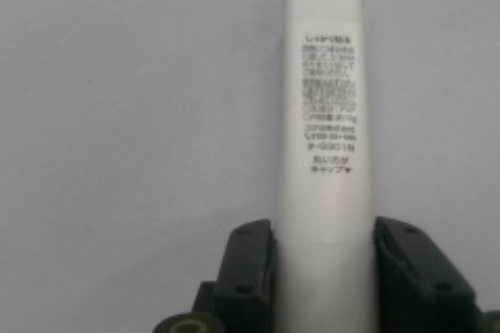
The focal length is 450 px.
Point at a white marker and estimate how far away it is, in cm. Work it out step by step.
Pixel: (326, 279)
Opposite edges: (282, 167), (369, 167)
Apparent size = 369 − 282 = 87 px
Actual size ≈ 1.7 cm
Depth = focal length × actual size ÷ apparent size = 450 × 1.7 ÷ 87 = 8.8 cm
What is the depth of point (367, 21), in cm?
13.1
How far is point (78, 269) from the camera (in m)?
0.113
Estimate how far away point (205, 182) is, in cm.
11.9
